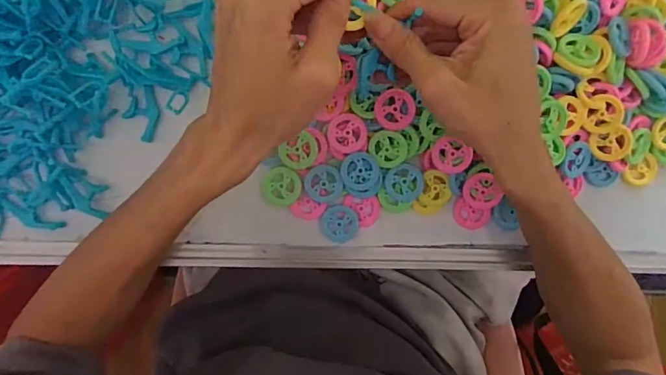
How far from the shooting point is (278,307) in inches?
19.44

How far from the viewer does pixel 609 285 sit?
12.78 inches

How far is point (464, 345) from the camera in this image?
50.0 centimetres

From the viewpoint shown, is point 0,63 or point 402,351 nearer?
point 0,63

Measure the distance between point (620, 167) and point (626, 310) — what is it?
114 mm

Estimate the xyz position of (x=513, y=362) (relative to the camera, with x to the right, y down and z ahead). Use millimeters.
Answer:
(213, 208, 545)

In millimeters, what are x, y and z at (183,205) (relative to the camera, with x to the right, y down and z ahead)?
(-87, 11, 269)

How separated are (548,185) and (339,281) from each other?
283mm

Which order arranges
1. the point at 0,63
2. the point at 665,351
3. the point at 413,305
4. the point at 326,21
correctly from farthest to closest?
the point at 665,351 → the point at 413,305 → the point at 0,63 → the point at 326,21

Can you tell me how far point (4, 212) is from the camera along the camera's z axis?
0.34 meters

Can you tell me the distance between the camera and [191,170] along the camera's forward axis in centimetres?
26.5

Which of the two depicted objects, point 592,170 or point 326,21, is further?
point 592,170

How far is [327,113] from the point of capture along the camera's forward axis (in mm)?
353

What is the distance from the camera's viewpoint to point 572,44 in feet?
1.11

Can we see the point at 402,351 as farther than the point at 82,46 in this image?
Yes

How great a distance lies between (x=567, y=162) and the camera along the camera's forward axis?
0.36 m

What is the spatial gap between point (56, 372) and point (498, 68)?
31.9 cm

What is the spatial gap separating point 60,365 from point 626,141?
1.410 ft

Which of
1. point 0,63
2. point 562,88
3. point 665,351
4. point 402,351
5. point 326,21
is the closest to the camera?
point 326,21

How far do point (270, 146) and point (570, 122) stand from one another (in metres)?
0.24

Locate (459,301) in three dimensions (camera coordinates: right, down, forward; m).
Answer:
(0.146, 0.131, 0.528)

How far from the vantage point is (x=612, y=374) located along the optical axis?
0.33 meters

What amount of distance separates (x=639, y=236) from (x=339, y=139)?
0.910 ft
